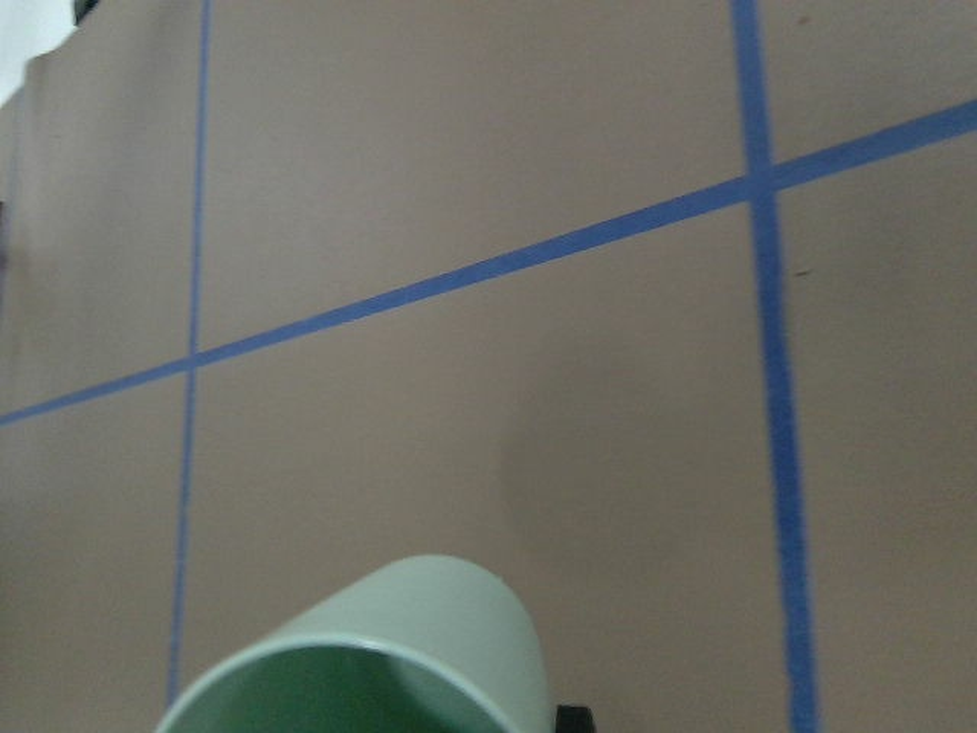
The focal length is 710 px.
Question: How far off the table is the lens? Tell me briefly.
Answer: It's 266 millimeters up.

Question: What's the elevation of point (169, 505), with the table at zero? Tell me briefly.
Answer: Its height is 0 millimeters.

